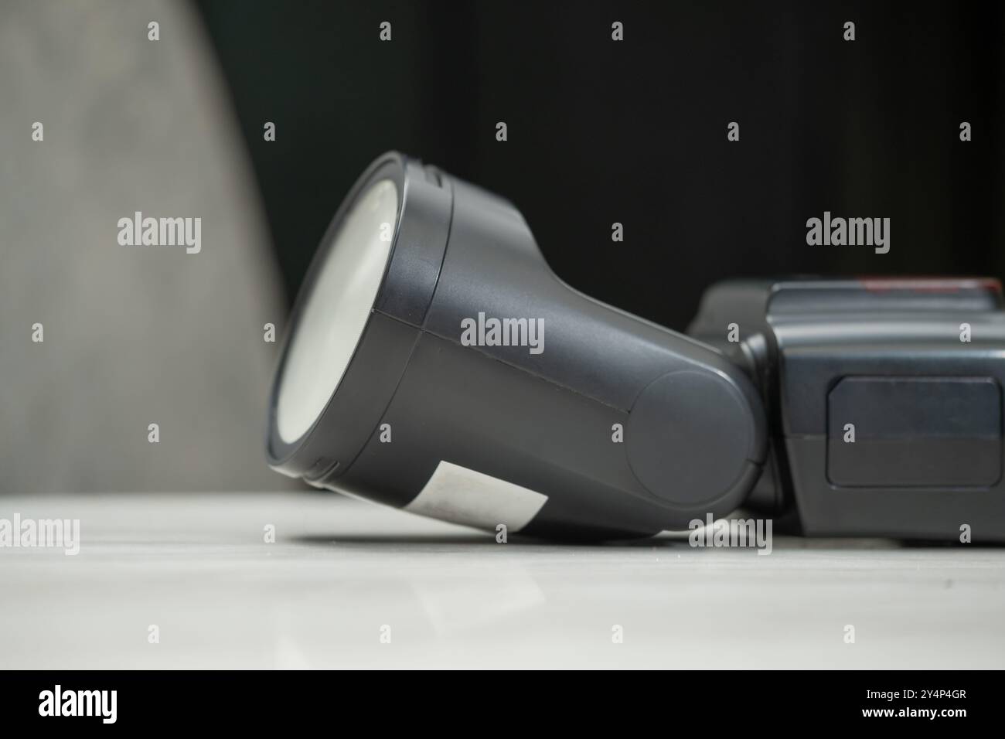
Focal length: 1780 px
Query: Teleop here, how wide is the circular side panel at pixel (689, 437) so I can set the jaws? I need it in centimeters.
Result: Approx. 2.9 centimeters.
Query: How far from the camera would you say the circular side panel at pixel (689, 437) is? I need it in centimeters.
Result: Approx. 38.1 centimeters.
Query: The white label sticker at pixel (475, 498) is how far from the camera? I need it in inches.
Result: Approx. 15.2 inches.
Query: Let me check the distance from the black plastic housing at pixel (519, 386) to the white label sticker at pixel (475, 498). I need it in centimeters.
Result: Approx. 2.9 centimeters.
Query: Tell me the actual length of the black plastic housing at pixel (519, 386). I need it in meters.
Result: Approx. 0.104 meters.
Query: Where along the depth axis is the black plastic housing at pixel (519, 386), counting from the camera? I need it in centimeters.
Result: Approx. 37.4 centimeters.
